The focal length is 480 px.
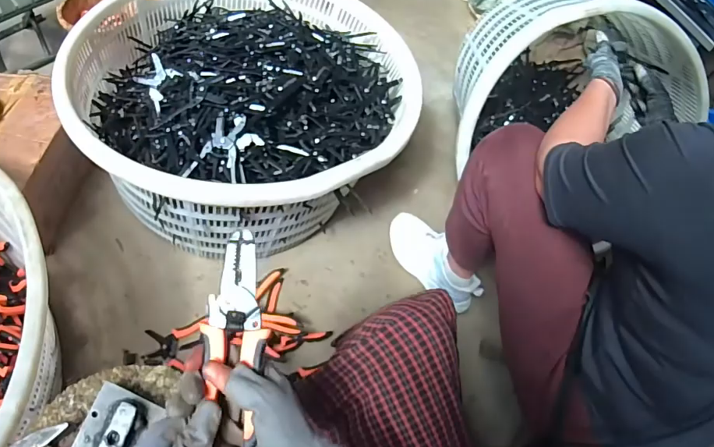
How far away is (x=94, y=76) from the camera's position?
2.735 feet

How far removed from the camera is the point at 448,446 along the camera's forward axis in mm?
471

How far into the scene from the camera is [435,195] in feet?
3.746

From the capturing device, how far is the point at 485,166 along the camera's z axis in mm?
669

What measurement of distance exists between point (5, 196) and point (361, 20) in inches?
30.28

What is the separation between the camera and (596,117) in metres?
0.604

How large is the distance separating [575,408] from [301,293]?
0.568 meters

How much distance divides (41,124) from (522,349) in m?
0.910

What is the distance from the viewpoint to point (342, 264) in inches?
39.77

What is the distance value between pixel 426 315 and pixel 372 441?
0.479 feet

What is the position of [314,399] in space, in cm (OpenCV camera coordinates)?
(-4.3, 19.3, 50.4)

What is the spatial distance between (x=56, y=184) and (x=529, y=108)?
1079 mm

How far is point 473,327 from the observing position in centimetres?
98.4

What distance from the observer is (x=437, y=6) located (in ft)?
5.505

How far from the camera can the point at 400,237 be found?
1.042 meters

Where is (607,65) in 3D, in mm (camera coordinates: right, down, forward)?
(389, -243, 635)

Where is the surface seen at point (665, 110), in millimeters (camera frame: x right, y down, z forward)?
(488, -183, 623)
